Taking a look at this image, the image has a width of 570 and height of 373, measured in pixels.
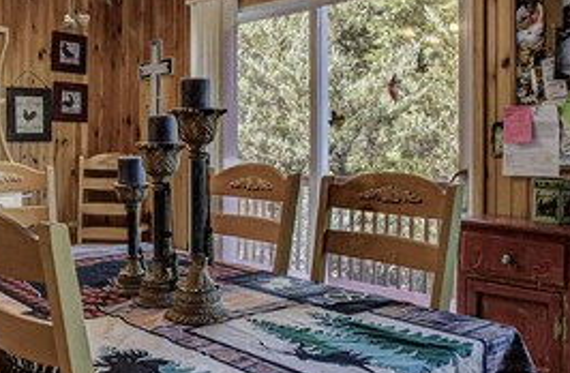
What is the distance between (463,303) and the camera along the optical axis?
2569mm

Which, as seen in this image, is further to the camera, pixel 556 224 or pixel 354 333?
pixel 556 224

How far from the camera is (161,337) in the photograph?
4.42 feet

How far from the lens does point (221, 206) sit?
4.05 meters

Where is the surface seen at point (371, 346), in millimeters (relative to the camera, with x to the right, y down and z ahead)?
(163, 311, 1344)

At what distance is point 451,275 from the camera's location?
1.79 m

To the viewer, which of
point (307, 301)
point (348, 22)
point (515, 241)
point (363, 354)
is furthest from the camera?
point (348, 22)

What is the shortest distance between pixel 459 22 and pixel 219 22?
151 cm

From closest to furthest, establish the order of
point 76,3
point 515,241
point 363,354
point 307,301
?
point 363,354
point 307,301
point 515,241
point 76,3

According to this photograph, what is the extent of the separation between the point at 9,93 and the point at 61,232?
375cm

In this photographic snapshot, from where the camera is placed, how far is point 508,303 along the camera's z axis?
8.06 ft

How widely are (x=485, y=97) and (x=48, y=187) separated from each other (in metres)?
1.83

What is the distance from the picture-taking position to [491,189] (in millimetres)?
2940

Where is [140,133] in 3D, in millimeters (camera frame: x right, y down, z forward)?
(-1003, -359, 4598)

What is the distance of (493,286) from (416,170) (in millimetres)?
909

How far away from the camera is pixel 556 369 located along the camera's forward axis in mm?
2340

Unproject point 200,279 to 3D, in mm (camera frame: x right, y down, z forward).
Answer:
(-189, 205, 1479)

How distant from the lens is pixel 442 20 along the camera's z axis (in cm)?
316

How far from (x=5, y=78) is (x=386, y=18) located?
2.49 metres

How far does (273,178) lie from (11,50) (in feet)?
9.29

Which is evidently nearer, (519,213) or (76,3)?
(519,213)

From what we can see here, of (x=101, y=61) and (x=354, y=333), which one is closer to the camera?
(x=354, y=333)

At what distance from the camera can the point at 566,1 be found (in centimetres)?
269
